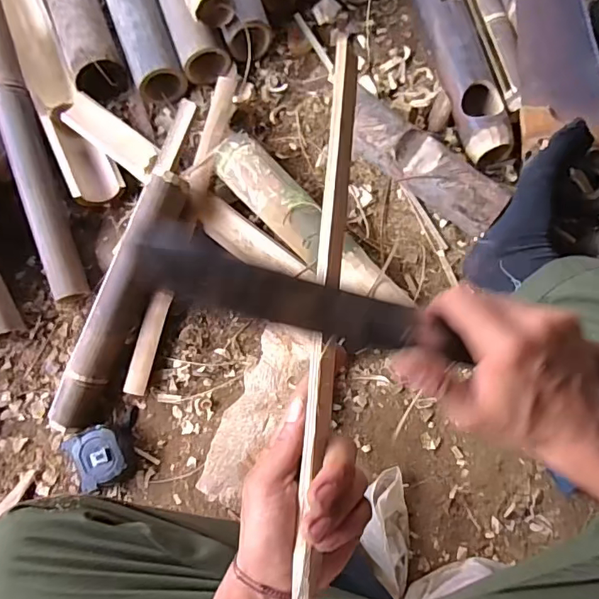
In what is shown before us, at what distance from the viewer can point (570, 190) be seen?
2.345 ft

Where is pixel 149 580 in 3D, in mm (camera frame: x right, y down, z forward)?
(-136, 257, 428)

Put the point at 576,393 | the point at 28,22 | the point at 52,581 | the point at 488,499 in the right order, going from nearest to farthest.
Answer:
1. the point at 576,393
2. the point at 52,581
3. the point at 488,499
4. the point at 28,22

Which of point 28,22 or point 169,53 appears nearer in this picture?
point 169,53

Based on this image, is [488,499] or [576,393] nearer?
[576,393]

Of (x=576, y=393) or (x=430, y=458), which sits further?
(x=430, y=458)

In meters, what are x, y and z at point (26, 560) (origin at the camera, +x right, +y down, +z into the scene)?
(-0.235, 0.228, 0.413)

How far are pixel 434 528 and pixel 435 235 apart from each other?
0.416m

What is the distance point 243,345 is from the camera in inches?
28.59

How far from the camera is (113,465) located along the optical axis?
0.670m

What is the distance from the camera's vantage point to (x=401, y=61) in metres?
0.785

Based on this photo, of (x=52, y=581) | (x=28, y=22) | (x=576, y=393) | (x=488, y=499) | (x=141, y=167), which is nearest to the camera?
(x=576, y=393)

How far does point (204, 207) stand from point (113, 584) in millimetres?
502

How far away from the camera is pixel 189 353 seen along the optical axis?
719mm

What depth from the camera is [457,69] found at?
708 mm

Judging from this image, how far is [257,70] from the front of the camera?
811mm

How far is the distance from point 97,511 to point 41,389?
347mm

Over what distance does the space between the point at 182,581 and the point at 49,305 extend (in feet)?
1.645

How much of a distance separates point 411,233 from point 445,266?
0.070 m

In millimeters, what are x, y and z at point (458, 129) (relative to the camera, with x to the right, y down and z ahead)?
(227, -237, 715)

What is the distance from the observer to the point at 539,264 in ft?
2.025

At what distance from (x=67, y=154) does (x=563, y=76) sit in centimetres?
70.8

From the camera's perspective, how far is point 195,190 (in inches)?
28.70
